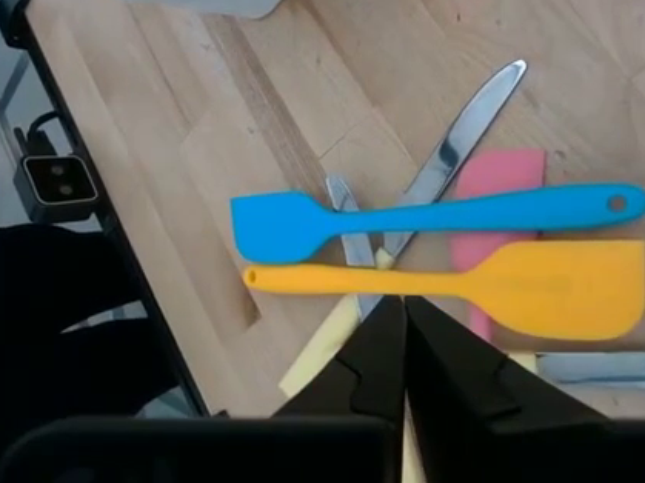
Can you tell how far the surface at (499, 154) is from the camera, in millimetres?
219 mm
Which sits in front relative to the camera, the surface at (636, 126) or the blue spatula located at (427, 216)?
the surface at (636, 126)
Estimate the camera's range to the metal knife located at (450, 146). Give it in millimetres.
232 mm
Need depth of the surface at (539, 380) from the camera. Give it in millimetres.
66 mm
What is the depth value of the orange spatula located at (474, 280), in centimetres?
21.9 cm
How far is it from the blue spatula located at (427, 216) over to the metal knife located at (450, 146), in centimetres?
3.5 cm
